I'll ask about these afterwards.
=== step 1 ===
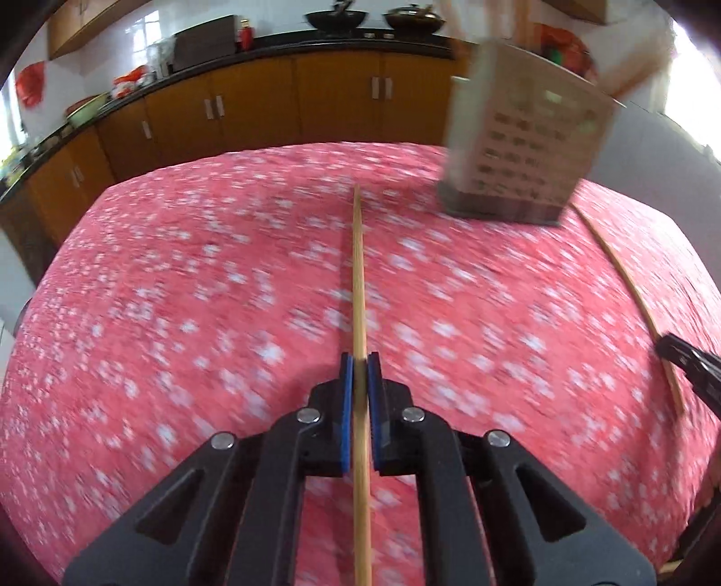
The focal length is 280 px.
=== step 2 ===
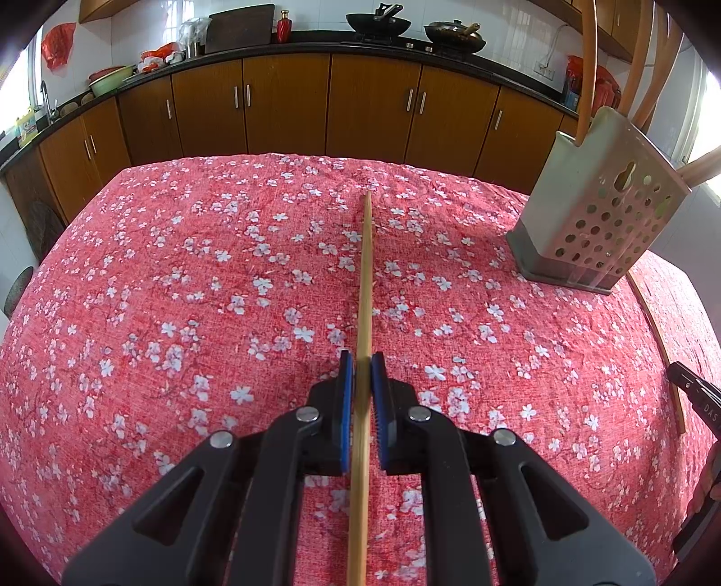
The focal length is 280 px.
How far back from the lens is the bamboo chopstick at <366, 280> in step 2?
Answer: around 15.8 cm
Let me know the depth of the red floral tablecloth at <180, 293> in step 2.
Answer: around 14.2 cm
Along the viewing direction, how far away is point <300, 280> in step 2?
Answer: around 15.8 cm
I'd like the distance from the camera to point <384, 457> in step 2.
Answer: around 6.8 cm
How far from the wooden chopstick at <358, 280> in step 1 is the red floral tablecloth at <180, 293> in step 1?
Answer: around 11.6 cm
